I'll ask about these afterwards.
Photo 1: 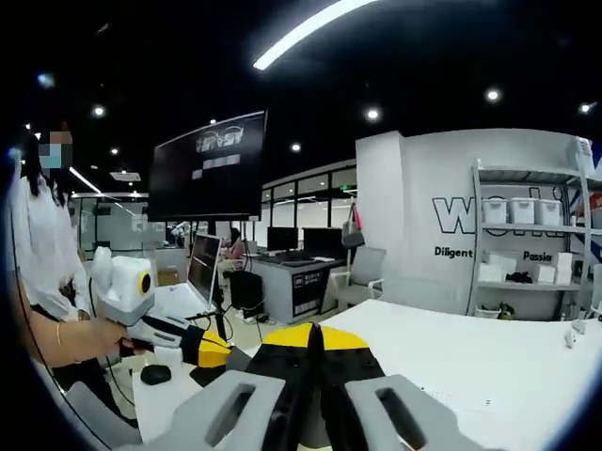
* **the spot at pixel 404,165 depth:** 236.6 centimeters
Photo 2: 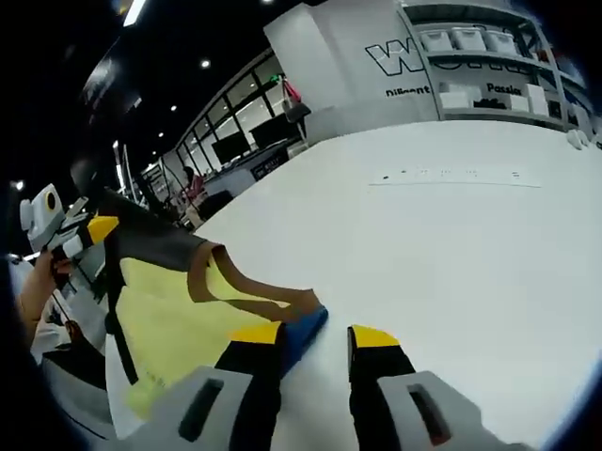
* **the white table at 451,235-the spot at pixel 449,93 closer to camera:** The white table at 451,235
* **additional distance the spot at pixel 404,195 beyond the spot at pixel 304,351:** 11.5 centimeters
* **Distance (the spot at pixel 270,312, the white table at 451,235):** 17.6 centimeters
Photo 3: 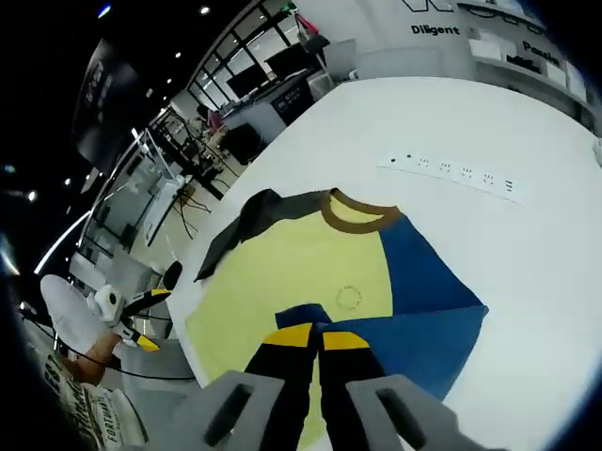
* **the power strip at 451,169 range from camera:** 26.9 centimeters
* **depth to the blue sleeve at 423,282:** 20.8 centimeters
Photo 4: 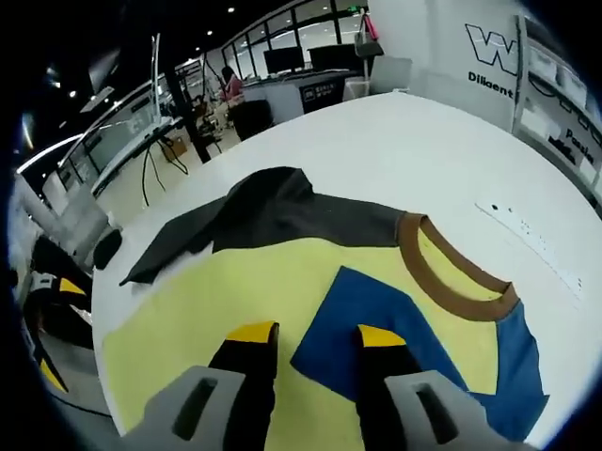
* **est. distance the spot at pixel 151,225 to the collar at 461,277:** 43.6 centimeters
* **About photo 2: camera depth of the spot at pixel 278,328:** 9.5 centimeters
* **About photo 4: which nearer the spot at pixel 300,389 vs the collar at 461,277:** The spot at pixel 300,389
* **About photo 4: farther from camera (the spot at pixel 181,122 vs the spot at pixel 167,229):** The spot at pixel 181,122
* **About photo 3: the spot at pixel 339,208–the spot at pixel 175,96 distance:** 675.0 centimeters
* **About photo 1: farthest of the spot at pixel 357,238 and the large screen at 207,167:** The spot at pixel 357,238
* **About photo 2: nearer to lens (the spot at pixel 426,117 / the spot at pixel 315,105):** The spot at pixel 426,117
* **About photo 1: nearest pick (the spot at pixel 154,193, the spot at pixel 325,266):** The spot at pixel 154,193
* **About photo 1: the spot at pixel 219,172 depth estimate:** 56.8 centimeters
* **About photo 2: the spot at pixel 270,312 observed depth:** 14.6 centimeters
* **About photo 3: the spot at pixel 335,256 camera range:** 28.8 centimeters
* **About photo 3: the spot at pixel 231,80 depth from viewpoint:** 187.3 centimeters
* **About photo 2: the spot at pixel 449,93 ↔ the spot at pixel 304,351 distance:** 198.7 centimeters
